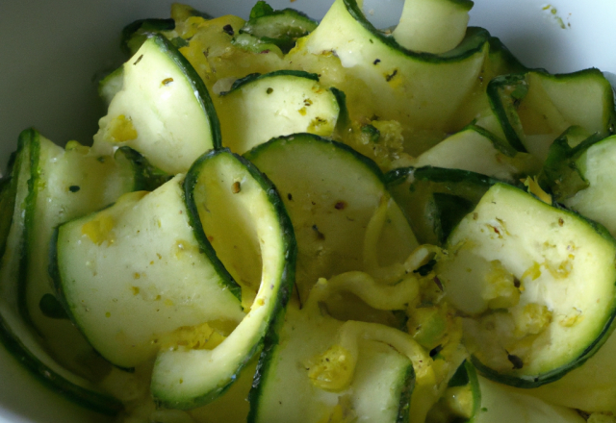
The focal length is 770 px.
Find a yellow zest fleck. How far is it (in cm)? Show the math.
Pixel: (193, 337)
Opposite edges: (162, 339), (225, 336)
Apparent size = √((225 − 162)² + (339 − 336)²) = 63 px
True size ≈ 1.7 cm
Depth = focal length × true size ÷ apparent size = 770 × 1.7 ÷ 63 = 20.8 cm
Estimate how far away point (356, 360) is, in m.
0.197
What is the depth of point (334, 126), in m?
0.225
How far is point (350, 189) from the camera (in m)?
0.219
